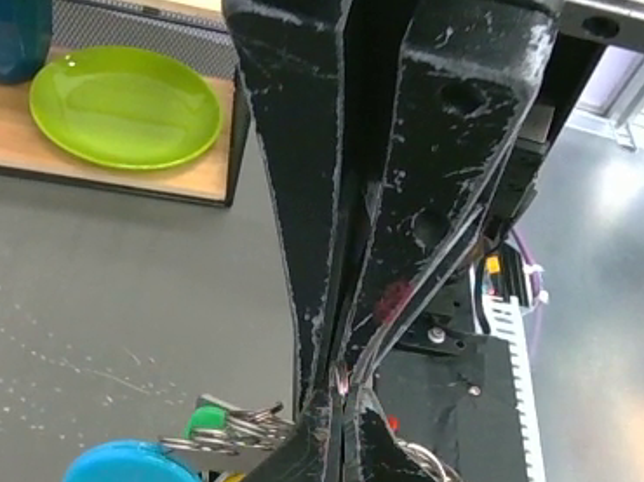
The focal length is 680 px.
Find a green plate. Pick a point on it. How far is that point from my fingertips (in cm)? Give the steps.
Where the fingertips would meet: pixel (343, 405), depth ≈ 14.9 cm
Green plate: pixel (115, 107), depth ≈ 56.2 cm
Ahead = object depth - fingertip depth = 56.2 - 14.9 = 41.3 cm
Right of the fingertips ≈ -18.7 cm
Down from the fingertips ≈ -19.4 cm
Distance = √(ahead² + right² + down²) = √(41.3² + (-18.7)² + (-19.4)²) = 49.3 cm
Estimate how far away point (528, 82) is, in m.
0.101
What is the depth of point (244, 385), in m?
0.470
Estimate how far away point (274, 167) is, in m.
0.135
